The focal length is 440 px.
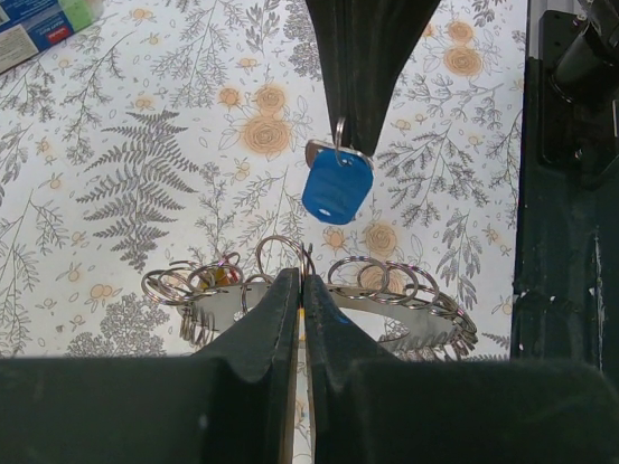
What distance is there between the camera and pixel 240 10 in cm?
46.2

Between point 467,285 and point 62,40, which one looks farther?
point 62,40

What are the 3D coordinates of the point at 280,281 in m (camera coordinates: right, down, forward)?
(-0.009, 0.015, 0.132)

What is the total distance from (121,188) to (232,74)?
15.5 centimetres

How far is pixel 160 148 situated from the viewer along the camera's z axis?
0.393 metres

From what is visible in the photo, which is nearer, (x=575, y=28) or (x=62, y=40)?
(x=62, y=40)

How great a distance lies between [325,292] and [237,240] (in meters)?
0.250

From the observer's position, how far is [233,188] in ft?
1.252

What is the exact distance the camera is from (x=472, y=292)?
35.6 centimetres

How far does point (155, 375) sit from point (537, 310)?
0.381m

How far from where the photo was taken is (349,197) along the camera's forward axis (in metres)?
0.156

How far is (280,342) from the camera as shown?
0.275 ft

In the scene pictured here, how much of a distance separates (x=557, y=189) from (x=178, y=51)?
1.270 feet

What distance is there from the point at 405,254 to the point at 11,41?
0.408 meters

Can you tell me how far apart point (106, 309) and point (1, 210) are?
131mm

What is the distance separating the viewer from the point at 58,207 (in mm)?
367

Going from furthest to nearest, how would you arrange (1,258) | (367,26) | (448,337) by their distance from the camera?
(1,258), (448,337), (367,26)

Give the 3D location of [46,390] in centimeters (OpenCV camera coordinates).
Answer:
(-1.9, 1.2, 3.2)

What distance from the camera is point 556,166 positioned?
0.406m

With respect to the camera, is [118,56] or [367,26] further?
[118,56]

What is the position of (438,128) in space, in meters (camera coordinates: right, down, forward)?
(0.122, -0.099, 0.417)

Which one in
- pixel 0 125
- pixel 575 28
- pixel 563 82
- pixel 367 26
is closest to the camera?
pixel 367 26

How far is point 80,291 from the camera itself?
341mm
